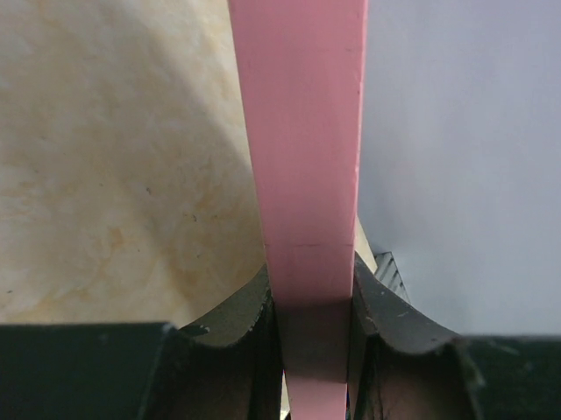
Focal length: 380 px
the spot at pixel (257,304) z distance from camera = 92 mm
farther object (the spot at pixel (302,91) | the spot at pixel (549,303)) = the spot at pixel (549,303)
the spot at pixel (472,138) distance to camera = 609 mm
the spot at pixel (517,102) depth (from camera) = 556 mm
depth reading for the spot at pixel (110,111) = 358 mm
